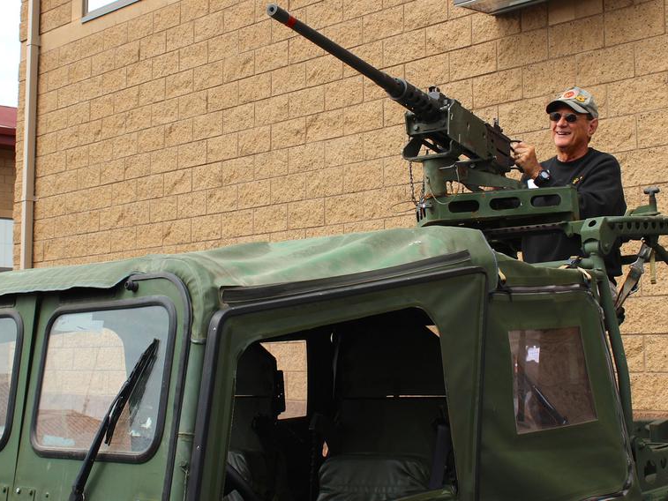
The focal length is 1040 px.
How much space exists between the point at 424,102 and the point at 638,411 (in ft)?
11.9

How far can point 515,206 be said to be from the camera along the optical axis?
4541 mm

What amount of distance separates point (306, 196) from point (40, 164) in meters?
4.99

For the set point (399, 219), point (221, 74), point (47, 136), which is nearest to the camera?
point (399, 219)

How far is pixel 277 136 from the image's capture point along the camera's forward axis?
10.3 meters

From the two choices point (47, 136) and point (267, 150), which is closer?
point (267, 150)

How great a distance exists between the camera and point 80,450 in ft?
10.3

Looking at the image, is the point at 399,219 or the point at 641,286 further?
the point at 399,219

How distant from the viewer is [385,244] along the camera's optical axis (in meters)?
3.45

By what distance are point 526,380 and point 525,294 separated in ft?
0.95

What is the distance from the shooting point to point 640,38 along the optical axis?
7698mm

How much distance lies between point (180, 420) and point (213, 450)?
0.43ft

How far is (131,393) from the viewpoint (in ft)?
9.93

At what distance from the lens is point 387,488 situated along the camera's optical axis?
3.39 meters

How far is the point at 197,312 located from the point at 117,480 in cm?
54

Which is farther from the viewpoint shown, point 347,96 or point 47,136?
point 47,136

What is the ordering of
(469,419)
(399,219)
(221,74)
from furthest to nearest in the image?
(221,74) → (399,219) → (469,419)

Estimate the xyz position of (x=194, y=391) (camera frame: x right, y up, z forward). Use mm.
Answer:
(-379, -382, 2817)

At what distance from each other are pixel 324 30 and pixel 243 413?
6422 millimetres

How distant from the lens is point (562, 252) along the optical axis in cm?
470

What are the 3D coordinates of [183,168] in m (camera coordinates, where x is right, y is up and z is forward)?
(-1.64, 0.89, 11.30)

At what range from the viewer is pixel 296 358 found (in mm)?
4594

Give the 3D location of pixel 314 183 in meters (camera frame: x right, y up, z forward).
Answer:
(-0.18, 0.64, 9.84)
